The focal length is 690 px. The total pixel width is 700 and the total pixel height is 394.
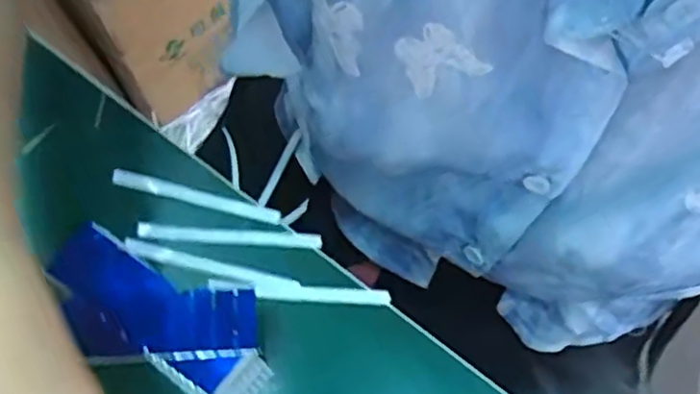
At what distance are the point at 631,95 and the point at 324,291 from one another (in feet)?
0.485

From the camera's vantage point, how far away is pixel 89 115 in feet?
1.066

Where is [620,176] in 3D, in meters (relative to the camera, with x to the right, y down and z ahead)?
(0.115, -0.009, 0.292)

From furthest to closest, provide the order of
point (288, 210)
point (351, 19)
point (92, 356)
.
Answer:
1. point (288, 210)
2. point (92, 356)
3. point (351, 19)

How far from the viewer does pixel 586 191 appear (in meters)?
0.309

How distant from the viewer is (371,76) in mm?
265

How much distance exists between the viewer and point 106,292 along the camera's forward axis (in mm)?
277

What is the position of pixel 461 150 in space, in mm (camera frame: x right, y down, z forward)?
(48, -20, 295)

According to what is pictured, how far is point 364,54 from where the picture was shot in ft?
0.836

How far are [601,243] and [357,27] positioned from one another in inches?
6.18

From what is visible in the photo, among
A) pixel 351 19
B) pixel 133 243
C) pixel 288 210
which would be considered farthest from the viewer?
pixel 288 210

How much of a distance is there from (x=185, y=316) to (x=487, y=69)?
152 mm

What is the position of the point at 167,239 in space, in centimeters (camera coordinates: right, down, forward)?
(-8.0, 1.9, 30.2)

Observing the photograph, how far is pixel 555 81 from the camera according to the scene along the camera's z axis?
0.275m

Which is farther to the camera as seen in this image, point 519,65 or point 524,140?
point 524,140

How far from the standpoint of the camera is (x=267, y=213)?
30.7 centimetres

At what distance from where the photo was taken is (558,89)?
10.94 inches

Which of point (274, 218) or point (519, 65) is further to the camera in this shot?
point (274, 218)

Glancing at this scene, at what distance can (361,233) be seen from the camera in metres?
0.457

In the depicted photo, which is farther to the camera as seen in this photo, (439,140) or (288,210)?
(288,210)

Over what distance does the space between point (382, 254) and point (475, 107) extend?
19.8 centimetres

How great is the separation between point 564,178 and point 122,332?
201mm
